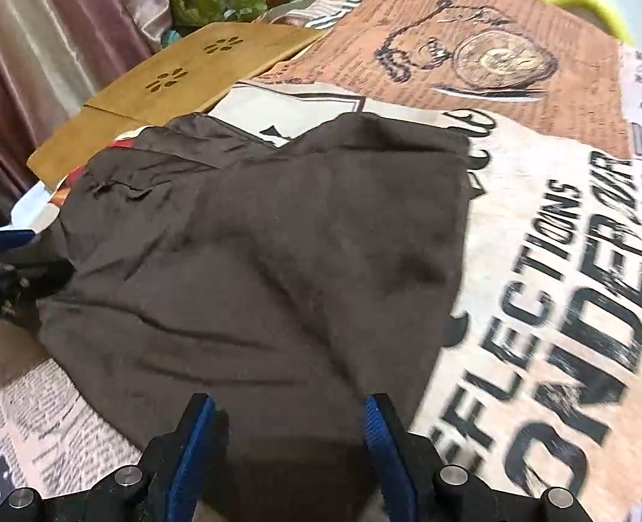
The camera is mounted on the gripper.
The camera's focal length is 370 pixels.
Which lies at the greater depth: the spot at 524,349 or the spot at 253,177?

the spot at 253,177

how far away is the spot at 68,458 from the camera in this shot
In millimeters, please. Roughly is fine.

~114mm

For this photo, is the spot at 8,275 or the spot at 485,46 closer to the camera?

the spot at 8,275

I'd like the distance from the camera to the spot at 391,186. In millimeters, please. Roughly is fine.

~138mm

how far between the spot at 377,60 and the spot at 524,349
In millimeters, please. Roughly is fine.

~398mm

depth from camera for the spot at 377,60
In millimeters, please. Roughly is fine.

~409mm

